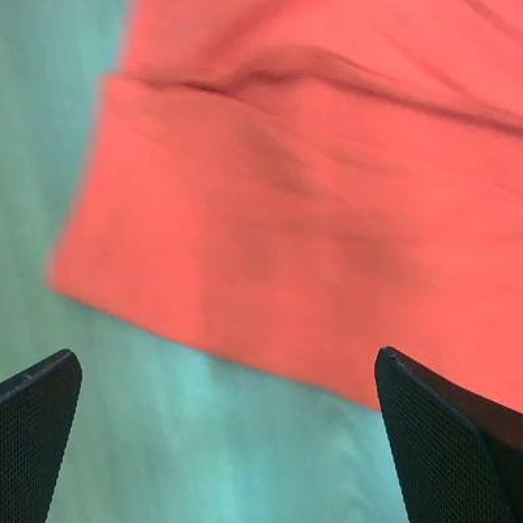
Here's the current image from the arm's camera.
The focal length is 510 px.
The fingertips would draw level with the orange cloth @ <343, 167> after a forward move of 9.8 cm.
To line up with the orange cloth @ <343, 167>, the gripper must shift right.
